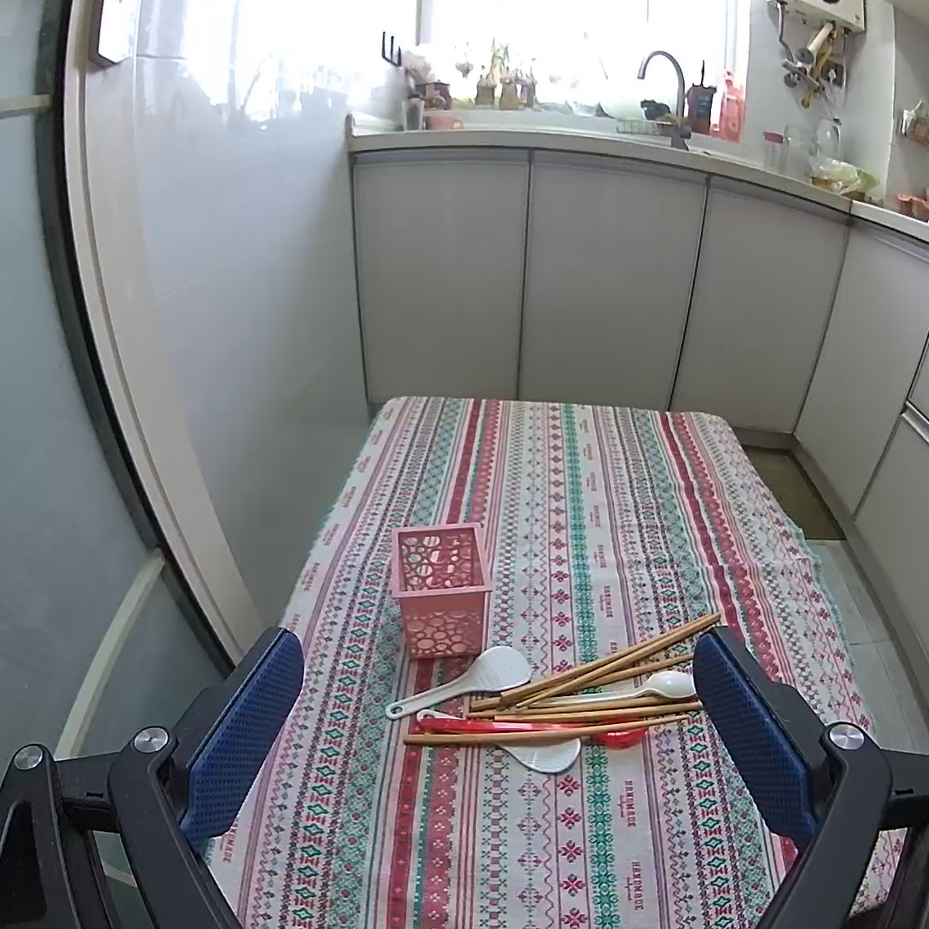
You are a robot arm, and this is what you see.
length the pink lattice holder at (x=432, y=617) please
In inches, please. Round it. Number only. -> 5
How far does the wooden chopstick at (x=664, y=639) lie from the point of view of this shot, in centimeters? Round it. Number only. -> 46
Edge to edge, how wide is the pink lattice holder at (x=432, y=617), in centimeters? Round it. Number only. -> 8
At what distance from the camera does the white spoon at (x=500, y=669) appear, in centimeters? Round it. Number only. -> 43
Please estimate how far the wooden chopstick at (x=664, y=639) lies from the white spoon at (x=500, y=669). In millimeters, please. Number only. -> 161
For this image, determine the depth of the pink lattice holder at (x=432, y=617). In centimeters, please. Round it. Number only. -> 40
